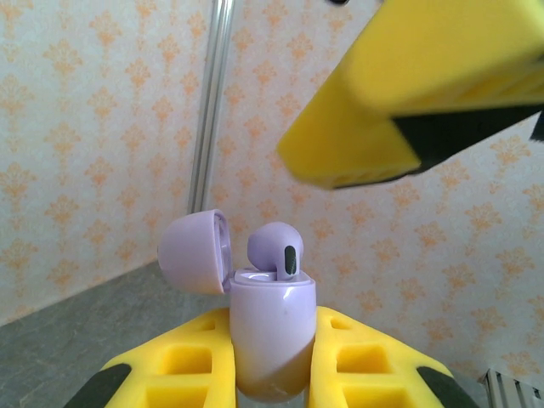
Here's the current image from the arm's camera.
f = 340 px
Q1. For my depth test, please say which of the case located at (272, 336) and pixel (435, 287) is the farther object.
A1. pixel (435, 287)

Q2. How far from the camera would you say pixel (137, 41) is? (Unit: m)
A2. 0.607m

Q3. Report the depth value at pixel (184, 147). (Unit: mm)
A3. 801mm

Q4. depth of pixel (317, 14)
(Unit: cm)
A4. 67.3cm

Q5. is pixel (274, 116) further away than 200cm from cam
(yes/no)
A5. no

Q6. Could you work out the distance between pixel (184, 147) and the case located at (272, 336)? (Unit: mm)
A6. 779mm

